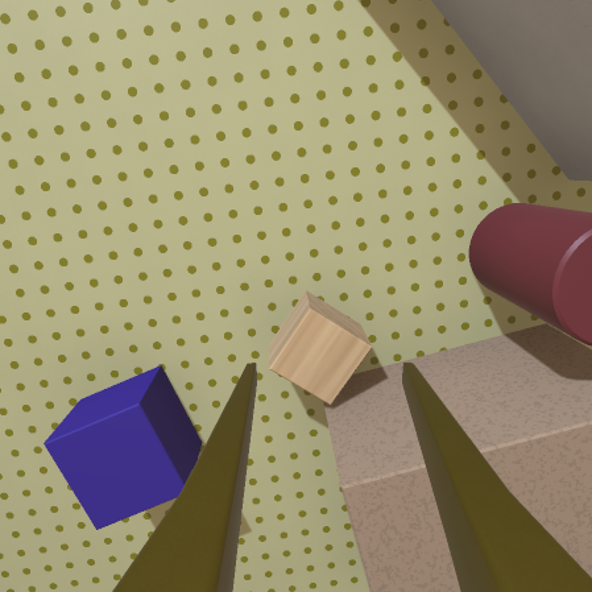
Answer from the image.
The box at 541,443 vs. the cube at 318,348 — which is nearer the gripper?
That would be the cube.
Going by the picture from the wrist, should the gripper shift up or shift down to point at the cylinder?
Needs to go up.
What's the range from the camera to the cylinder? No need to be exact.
Roughly 16 centimeters from the viewpoint.
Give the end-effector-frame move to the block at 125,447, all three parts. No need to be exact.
8 centimeters to the left, 5 centimeters down and 1 centimeter forward from the fingertips.
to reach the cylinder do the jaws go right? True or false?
true
